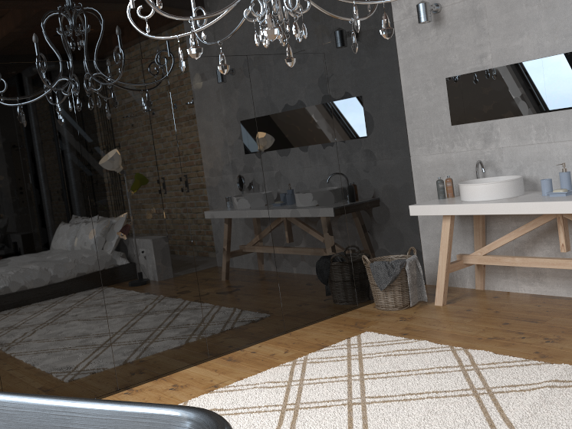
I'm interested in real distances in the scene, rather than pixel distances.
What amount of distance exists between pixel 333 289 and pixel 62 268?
2155 mm

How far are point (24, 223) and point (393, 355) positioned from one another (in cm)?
227

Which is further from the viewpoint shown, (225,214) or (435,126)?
(435,126)

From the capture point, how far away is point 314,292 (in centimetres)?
510

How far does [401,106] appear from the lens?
574cm

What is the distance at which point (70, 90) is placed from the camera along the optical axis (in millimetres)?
3899

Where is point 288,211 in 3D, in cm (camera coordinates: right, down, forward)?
(2, -2, 494)

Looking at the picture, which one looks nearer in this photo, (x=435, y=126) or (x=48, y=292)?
(x=48, y=292)

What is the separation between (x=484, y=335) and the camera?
14.1 feet

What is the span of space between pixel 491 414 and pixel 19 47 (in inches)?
121

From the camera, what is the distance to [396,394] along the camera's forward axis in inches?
138

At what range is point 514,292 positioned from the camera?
5267mm

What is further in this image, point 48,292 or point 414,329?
point 414,329

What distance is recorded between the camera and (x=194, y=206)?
443cm

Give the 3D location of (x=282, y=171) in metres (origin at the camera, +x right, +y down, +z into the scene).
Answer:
(-0.03, -0.31, 4.91)

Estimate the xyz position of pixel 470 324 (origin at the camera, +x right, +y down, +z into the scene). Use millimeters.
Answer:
(1213, 725, 4584)

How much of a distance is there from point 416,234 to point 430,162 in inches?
24.9

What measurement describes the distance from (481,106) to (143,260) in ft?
9.16

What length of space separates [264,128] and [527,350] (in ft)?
7.30

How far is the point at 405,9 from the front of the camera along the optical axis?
557cm

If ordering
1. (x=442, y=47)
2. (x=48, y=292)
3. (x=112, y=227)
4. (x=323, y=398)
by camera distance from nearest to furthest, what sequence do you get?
(x=323, y=398) < (x=48, y=292) < (x=112, y=227) < (x=442, y=47)

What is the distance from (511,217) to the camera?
17.0 feet

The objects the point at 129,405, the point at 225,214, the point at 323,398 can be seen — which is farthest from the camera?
the point at 225,214
